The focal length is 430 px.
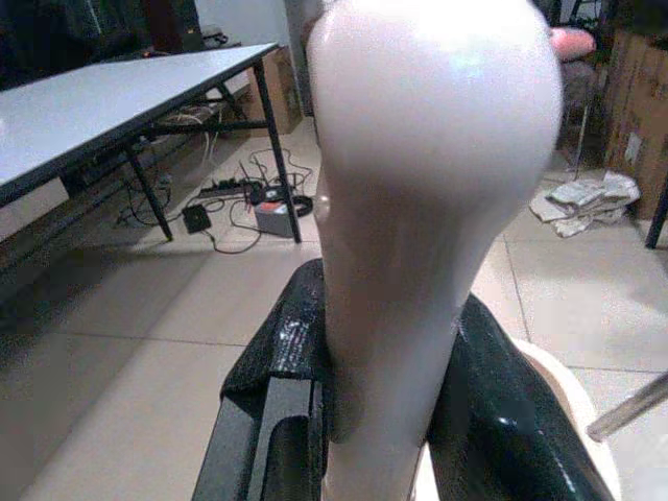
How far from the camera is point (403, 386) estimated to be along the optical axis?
64mm

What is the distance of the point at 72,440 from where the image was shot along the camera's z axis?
92.3 cm

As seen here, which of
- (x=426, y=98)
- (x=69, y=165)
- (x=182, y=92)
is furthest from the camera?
(x=182, y=92)

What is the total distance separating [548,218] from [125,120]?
124.0cm

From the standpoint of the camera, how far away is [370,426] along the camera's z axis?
0.070 m

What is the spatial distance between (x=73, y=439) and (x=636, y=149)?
173.9 cm

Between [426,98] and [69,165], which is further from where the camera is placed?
[69,165]

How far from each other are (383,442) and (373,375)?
0.059 ft

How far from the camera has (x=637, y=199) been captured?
1326 millimetres

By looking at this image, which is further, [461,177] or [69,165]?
[69,165]

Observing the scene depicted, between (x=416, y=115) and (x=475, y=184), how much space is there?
0.013m

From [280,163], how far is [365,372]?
1302 millimetres

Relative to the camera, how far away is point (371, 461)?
3.03 inches

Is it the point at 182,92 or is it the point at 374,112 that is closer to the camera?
the point at 374,112

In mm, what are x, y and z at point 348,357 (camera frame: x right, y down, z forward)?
(2, 16, 62)

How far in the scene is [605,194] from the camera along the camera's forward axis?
1296 mm

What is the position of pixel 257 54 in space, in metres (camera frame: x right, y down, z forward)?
(-0.211, -0.515, 1.105)

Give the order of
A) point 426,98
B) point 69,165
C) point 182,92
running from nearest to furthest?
point 426,98 < point 69,165 < point 182,92

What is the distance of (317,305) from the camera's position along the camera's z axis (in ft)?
0.224

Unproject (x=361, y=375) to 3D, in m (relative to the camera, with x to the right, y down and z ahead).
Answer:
(0.004, 0.018, 0.063)

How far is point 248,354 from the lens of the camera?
67 mm

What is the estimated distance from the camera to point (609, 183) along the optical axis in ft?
4.427
